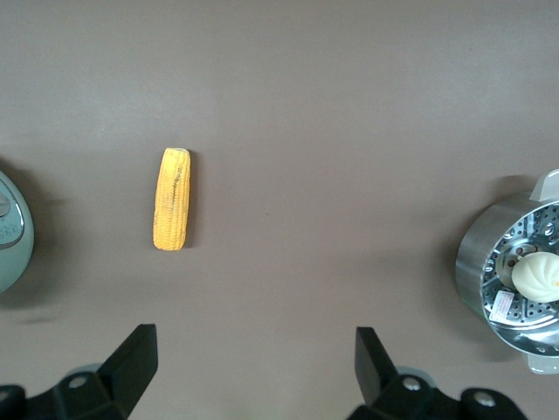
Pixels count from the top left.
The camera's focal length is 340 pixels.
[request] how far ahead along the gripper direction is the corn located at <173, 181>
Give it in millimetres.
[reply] Around 334 mm forward.
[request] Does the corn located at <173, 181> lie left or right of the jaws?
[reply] Pretty sure it's left.
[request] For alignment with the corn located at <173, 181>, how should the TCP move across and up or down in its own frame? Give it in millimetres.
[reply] Go 142 mm left and 65 mm up.
